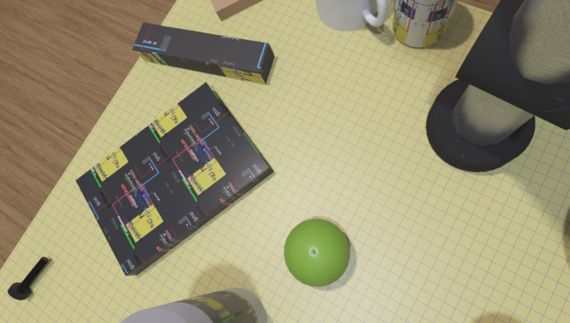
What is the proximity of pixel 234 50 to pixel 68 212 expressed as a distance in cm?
31.0

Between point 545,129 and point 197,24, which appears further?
point 197,24

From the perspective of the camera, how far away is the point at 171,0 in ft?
4.349

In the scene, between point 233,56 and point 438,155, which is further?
point 233,56

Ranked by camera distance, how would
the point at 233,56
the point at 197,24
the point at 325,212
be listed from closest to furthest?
the point at 325,212
the point at 233,56
the point at 197,24

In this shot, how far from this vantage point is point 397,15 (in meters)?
0.441

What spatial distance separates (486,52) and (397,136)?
0.640ft

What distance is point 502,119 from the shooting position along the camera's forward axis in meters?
0.325

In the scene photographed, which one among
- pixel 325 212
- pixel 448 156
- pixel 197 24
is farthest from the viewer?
pixel 197 24

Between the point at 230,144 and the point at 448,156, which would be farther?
the point at 230,144

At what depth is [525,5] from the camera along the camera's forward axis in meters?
0.218

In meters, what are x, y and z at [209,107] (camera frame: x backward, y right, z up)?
(-0.475, -0.096, 0.069)

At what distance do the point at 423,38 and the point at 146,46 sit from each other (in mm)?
357

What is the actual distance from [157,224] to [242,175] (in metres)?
0.118

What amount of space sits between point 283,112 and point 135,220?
227 mm

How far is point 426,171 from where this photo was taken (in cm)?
43.2

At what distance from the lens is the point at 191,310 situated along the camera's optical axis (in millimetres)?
280

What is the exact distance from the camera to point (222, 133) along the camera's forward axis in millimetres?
463

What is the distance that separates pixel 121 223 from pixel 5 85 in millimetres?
1278

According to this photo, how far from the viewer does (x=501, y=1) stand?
0.814 ft

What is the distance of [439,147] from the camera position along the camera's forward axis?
41.1 centimetres

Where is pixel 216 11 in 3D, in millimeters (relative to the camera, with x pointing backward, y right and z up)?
(-513, -94, 206)

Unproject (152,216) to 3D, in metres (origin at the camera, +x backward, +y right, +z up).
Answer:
(-0.452, -0.160, -0.066)
